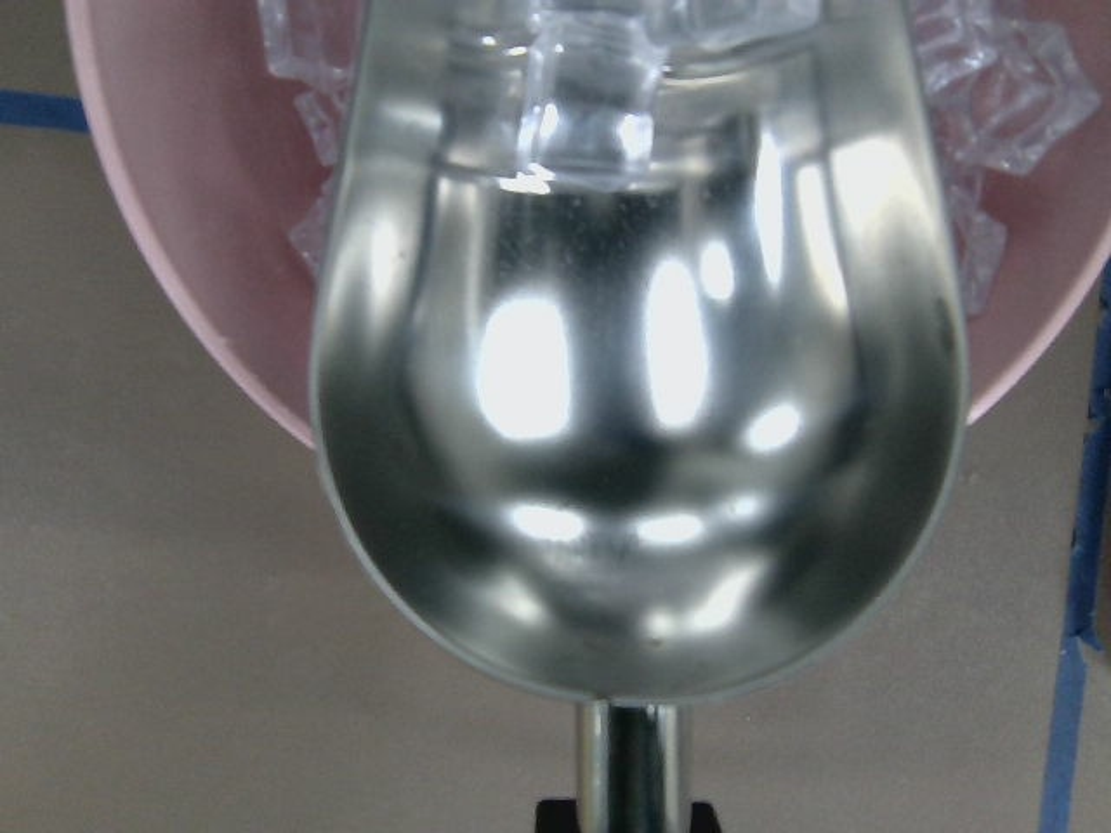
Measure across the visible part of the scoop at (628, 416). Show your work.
True size ≈ 12.1 cm
Edge pixels: (315, 416), (962, 416)
Size in the image = 962 - 315 = 647 px
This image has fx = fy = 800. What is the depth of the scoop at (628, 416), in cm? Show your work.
Depth = focal length · true size / size in the image = 800 · 12.1 / 647 = 15.0 cm
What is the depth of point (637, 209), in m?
0.166
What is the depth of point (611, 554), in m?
0.144
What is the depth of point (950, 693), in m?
0.259
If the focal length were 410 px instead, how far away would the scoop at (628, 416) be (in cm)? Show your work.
Depth = focal length · true size / size in the image = 410 · 12.1 / 647 = 7.7 cm
